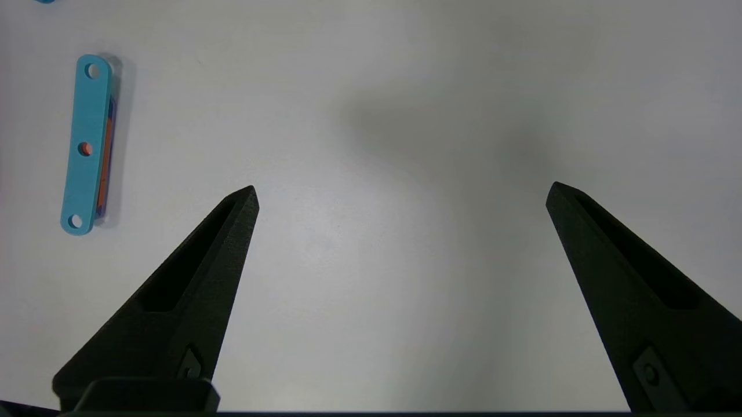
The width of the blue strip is 2.2 cm.
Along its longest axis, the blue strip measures 11.8 cm.
